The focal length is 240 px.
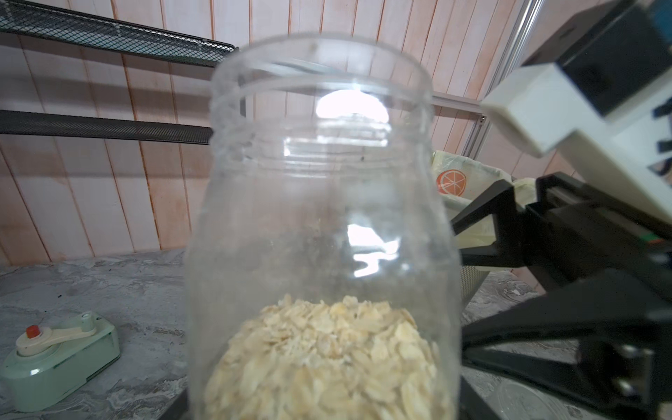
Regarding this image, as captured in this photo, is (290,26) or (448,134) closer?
(290,26)

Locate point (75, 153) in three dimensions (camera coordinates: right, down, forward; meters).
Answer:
(-0.448, -0.102, 0.413)

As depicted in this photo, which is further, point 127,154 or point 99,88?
point 127,154

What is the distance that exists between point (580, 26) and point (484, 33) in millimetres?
754

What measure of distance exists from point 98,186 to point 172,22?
314mm

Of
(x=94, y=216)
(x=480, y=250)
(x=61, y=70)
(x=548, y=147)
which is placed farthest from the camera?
(x=94, y=216)

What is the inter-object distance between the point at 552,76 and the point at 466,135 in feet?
2.646

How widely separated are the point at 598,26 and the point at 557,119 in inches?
1.04

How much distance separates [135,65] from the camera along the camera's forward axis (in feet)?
1.340

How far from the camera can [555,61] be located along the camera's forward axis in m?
0.083

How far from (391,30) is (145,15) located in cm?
48.5

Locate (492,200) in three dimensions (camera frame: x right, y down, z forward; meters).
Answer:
(0.109, -0.009, 0.157)

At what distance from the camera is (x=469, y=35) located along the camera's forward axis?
62.3 centimetres

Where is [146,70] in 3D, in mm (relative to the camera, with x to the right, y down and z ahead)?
(-325, -241, 416)

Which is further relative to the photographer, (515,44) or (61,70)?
(515,44)

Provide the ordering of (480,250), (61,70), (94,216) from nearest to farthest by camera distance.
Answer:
(480,250), (61,70), (94,216)

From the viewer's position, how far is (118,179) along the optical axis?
459 mm

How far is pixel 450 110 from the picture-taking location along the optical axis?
70.7cm

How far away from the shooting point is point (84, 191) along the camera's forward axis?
444mm

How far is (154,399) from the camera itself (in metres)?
0.294

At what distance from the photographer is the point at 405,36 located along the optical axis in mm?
569

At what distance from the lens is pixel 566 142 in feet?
0.313

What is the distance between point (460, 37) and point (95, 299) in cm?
96.2
